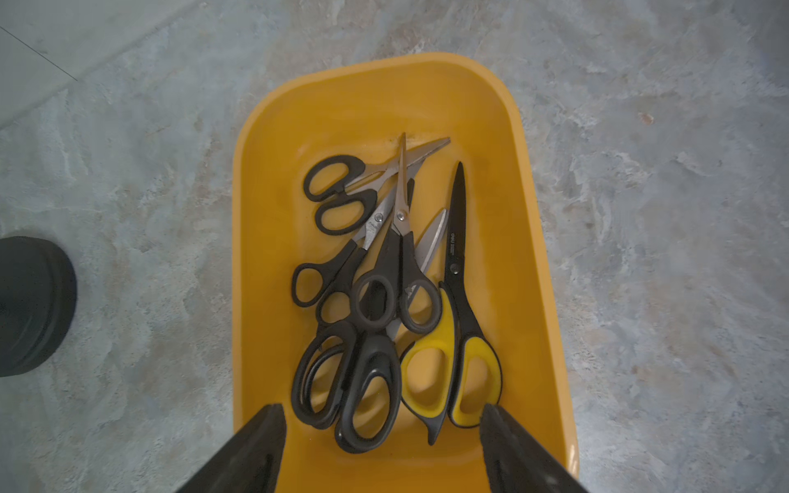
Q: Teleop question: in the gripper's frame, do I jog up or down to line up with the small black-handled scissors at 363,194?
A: up
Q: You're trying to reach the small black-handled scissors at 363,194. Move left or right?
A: left
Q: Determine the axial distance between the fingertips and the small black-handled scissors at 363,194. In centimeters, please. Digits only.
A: 14.1
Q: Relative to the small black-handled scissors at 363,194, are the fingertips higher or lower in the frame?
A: lower
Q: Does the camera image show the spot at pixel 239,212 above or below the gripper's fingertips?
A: above
